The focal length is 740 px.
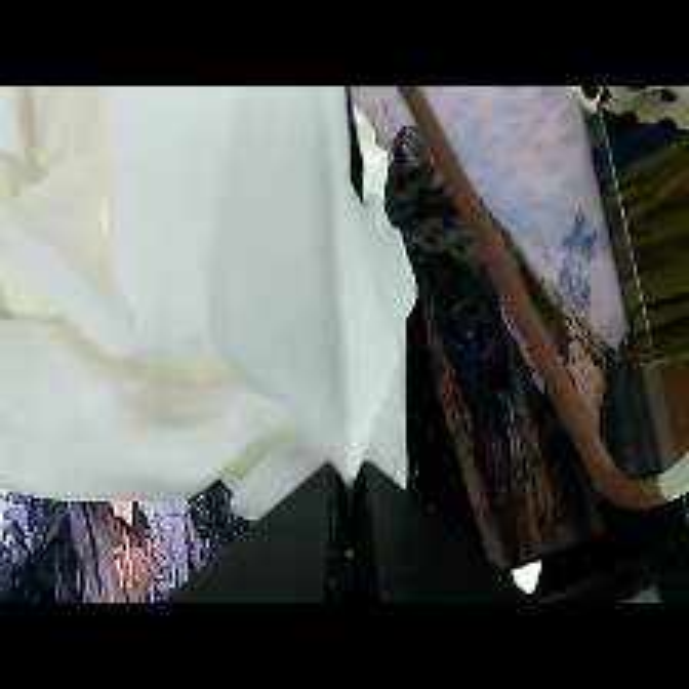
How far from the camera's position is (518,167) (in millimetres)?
922

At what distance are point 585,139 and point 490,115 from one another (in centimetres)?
27.3

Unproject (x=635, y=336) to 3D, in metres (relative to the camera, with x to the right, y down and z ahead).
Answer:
(0.449, -0.034, 1.076)

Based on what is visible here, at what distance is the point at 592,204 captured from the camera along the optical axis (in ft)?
3.47

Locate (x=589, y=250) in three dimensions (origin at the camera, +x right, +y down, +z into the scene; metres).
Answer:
(0.364, -0.152, 1.024)

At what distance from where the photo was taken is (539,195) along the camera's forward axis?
943 millimetres

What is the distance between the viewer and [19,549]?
39.9 cm

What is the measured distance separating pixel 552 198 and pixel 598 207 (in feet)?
0.47

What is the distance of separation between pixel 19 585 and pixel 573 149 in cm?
93.7

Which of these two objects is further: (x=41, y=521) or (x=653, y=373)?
(x=653, y=373)

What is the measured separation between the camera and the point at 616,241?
42.92 inches

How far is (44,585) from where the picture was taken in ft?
1.32

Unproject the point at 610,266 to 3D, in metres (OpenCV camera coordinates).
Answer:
(0.409, -0.135, 1.063)

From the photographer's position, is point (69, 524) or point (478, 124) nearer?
point (69, 524)

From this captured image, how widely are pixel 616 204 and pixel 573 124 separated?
0.446 ft

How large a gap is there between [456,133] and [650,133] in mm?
439

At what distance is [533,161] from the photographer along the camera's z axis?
3.128ft

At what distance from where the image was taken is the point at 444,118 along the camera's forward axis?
2.699ft

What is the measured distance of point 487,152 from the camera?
2.867 ft

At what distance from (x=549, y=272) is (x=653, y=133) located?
354mm
